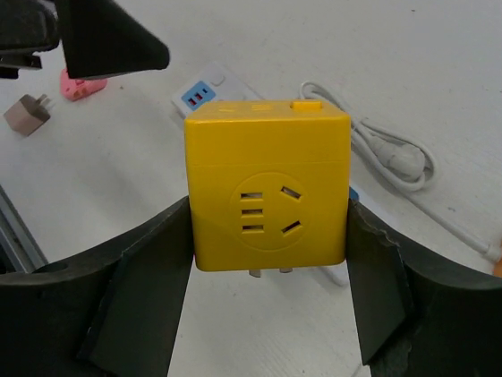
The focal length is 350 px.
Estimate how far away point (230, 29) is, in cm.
49.8
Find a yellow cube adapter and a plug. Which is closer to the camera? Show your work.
Yellow cube adapter: pixel (269, 161), depth: about 12.1 cm
Plug: pixel (29, 113), depth: about 47.8 cm
Compare the depths: 12.1 < 47.8
Closer: yellow cube adapter
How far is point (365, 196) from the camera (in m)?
0.350
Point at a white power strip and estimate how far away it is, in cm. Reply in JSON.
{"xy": [216, 83], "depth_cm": 42.3}
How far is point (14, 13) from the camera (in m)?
0.131
